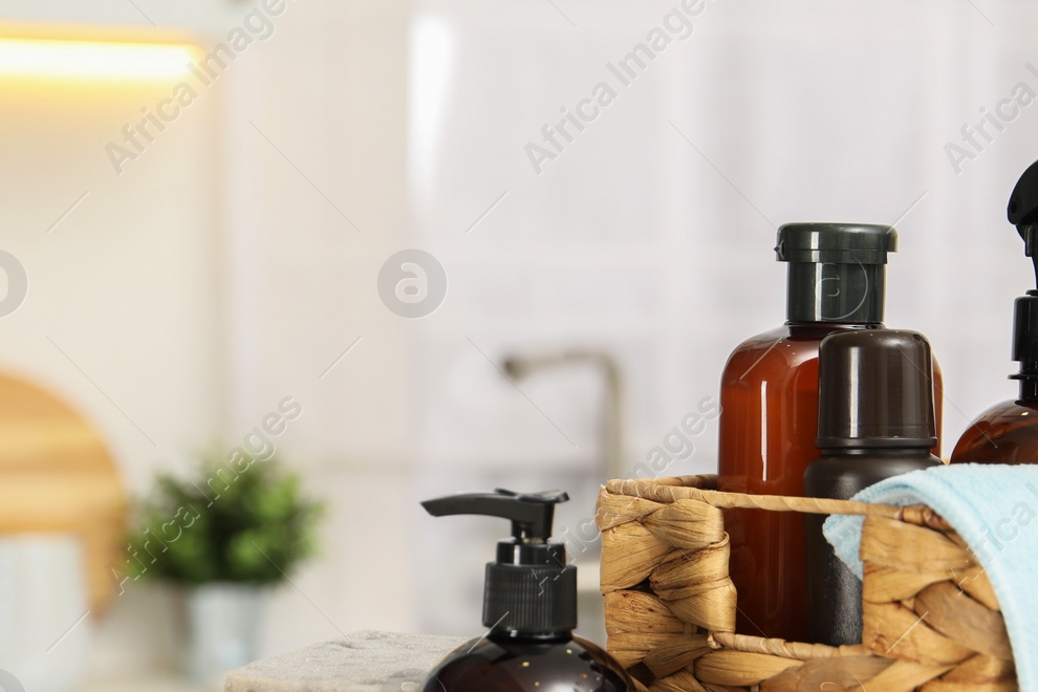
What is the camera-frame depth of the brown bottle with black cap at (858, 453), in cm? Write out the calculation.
Opposite edges: (890, 328), (850, 643)
True size across the view ≈ 10.9 cm
Size in pixels = √((890 - 850)² + (643 - 328)²) = 318 px
Focal length ≈ 3810 px
Distance = focal length · true size / size in pixels = 3810 · 10.9 / 318 = 130.6 cm
